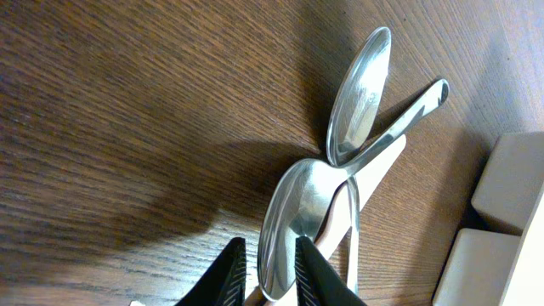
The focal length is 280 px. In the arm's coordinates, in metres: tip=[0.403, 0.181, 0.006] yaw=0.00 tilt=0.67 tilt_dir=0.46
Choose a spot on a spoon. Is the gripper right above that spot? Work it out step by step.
Spoon: at (312, 178)
Where the gripper would land: (259, 243)
Gap right in the picture: about 0.031 m
Gap up in the picture: about 0.018 m
Picture right, in the arm's axes = (cos(yaw), sin(yaw)) = (cos(0.00), sin(0.00)) = (1.000, 0.000)
Picture up, in the arm's axes = (-sin(yaw), cos(yaw)) = (0.000, 1.000)
Move = gap right * picture right + gap up * picture up = 0.031 * (1.000, 0.000) + 0.018 * (0.000, 1.000) = (0.031, 0.018) m
Target = tip + move = (0.403, 0.181) + (0.031, 0.018) = (0.434, 0.199) m
Length of the move = sqrt(0.031^2 + 0.018^2) = 0.036 m
Lined up (within 0.02 m)? 0.036 >= 0.02, so no
